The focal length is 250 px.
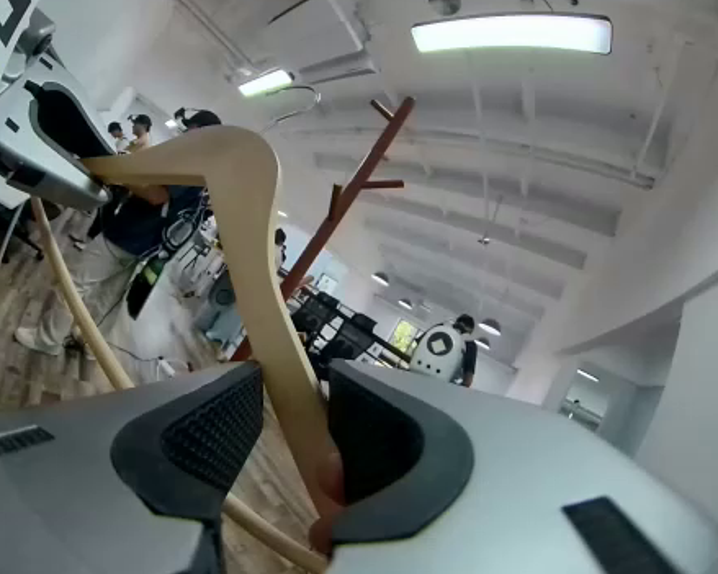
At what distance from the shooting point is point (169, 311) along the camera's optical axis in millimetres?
2217

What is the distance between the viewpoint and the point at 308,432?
0.108 m

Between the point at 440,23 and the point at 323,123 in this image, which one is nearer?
the point at 440,23

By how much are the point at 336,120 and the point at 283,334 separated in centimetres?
392.5

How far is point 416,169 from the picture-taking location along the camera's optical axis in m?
3.871

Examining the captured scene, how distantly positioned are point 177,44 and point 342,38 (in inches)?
124.95

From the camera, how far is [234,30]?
172.9 cm

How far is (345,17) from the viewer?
1.074 metres

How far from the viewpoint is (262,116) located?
139.50 inches

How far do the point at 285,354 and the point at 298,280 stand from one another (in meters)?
0.394

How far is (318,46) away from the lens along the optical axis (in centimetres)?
134.8

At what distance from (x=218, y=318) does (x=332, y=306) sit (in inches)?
55.54

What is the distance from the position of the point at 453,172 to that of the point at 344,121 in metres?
1.858

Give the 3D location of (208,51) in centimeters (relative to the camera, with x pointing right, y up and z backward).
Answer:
(-210.1, 346.1, -216.9)

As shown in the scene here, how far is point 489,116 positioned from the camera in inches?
82.12

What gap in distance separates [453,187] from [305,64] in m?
2.842

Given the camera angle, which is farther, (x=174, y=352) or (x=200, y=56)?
(x=200, y=56)

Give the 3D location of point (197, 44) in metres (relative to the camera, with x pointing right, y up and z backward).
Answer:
(-2.251, 3.532, -2.030)

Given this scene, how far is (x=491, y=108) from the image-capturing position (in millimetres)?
2005

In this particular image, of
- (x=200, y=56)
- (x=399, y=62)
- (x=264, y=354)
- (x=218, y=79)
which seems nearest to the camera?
(x=264, y=354)

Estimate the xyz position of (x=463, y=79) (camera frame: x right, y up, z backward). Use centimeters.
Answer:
(109.7, 186.4, -181.1)

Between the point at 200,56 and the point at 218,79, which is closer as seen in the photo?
the point at 200,56

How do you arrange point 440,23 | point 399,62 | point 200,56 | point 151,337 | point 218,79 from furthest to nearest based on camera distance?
1. point 218,79
2. point 200,56
3. point 399,62
4. point 151,337
5. point 440,23
